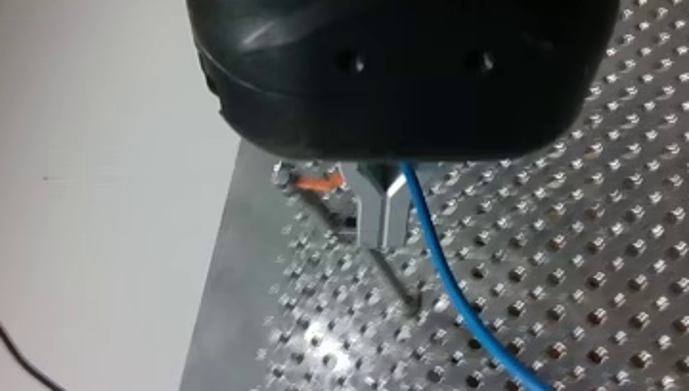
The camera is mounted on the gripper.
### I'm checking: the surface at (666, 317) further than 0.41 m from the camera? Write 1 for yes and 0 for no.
0

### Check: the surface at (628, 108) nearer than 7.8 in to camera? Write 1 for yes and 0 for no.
0

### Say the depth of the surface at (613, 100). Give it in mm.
The camera is 355 mm from the surface at (613, 100).

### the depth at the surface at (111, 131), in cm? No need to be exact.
Somewhere near 46 cm.

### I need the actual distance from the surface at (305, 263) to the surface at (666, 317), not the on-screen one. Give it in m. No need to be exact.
They're about 0.20 m apart.

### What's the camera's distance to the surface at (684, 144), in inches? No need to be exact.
Close to 13 in.

